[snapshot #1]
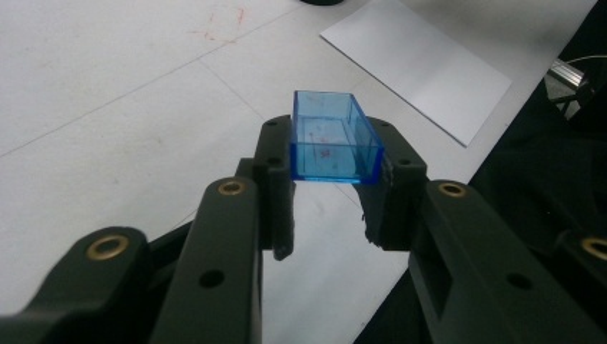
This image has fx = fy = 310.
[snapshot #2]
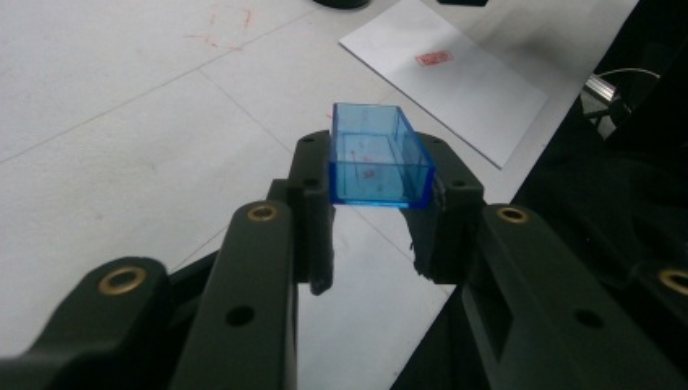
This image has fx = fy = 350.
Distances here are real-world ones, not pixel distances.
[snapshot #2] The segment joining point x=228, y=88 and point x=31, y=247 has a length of 5.0 in.
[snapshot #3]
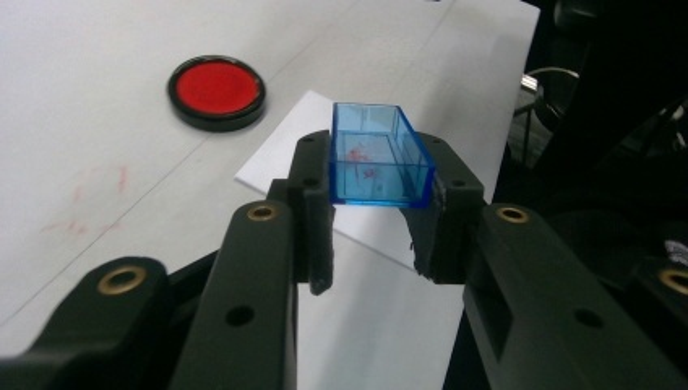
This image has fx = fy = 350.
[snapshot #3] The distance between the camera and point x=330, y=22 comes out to 14.0 in.
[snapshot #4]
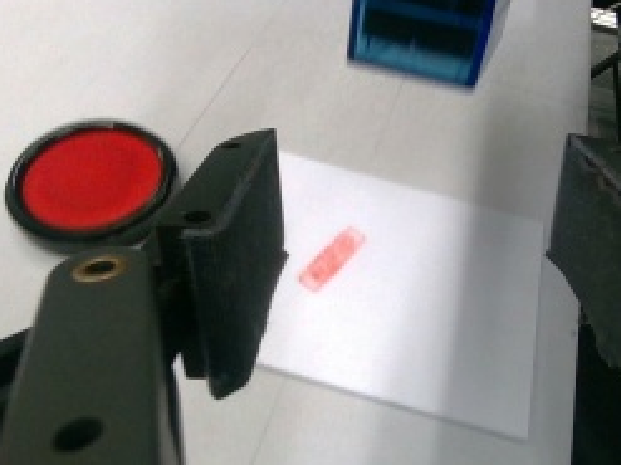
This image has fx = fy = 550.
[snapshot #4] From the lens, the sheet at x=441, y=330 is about 8.6 in away.
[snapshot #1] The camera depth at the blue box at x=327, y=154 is 3.5 in.
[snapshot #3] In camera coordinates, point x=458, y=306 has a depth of 8.3 in.
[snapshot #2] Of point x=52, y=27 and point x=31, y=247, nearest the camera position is point x=31, y=247.
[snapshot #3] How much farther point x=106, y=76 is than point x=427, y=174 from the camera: 6.6 in.
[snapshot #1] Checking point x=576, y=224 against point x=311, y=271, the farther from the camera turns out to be point x=576, y=224.
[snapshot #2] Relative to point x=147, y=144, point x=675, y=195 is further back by 4.5 in.
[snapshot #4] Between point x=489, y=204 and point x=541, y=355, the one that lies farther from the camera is point x=489, y=204.
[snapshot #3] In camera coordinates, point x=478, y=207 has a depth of 3.4 in.
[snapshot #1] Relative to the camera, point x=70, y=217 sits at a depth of 6.3 in.
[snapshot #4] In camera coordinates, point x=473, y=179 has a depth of 10.5 in.
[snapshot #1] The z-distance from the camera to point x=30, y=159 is 6.6 in.
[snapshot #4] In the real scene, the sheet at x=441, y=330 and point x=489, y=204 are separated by 2.9 in, point to point.
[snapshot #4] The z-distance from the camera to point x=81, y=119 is 11.3 in.
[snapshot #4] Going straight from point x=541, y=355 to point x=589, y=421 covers 1.2 in.
